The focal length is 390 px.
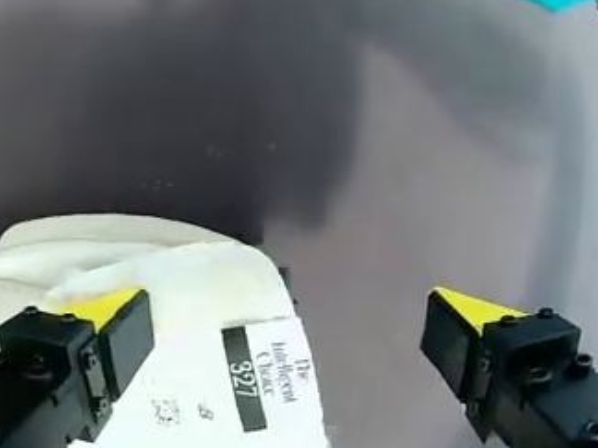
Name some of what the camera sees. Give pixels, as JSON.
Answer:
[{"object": "opened tongue", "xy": [226, 410]}]

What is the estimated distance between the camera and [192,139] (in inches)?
6.90

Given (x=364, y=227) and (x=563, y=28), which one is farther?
(x=563, y=28)

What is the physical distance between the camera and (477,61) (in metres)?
0.280

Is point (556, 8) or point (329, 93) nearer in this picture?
point (329, 93)

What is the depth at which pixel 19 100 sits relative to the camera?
13.4 centimetres

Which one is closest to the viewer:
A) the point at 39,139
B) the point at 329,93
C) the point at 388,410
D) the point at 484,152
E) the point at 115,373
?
the point at 115,373

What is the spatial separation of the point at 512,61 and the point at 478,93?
0.267ft

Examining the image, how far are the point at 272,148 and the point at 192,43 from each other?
0.221ft

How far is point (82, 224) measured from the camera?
0.145m

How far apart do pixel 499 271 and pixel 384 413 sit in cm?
14.8

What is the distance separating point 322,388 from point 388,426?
0.238ft

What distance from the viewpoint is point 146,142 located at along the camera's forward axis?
0.541ft

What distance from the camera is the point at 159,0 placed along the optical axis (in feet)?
0.530

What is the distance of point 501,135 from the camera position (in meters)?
0.293

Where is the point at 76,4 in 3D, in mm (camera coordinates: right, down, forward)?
(-108, -100, 142)

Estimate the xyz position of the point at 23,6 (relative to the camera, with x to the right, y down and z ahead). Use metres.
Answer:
(-0.133, -0.097, 0.128)

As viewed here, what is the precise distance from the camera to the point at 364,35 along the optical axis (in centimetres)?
22.2
